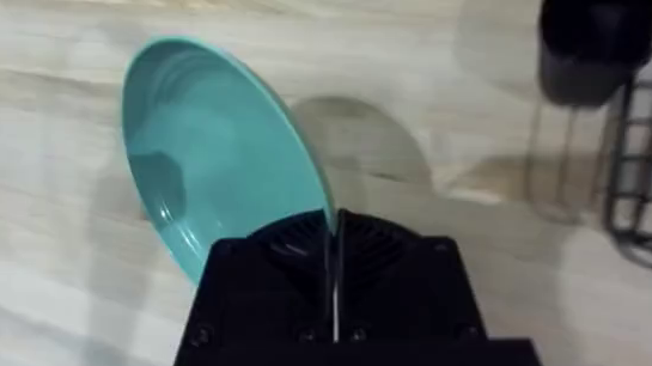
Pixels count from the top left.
Input: Point <209, 6> — depth?
Output: Around 45.8cm.
Input: Estimate the true distance between point <6, 218> and point <87, 85>.
Output: Around 19.2cm.
Input: Give the range difference of point <67, 195> relative to point <516, 223>.
Output: Around 14.8cm.
Input: Would you say point <87, 85> lies more than 80cm from where the camera is? Yes or no?
Output: No.
Input: So is point <6, 218> further from the camera than 100cm, would you say? Yes or no?
Output: No.
Input: Point <297, 79> is how far from the camera?
Output: Around 42.0cm.
Input: how far away is point <516, 223> from point <209, 6>
Output: Around 36.6cm.
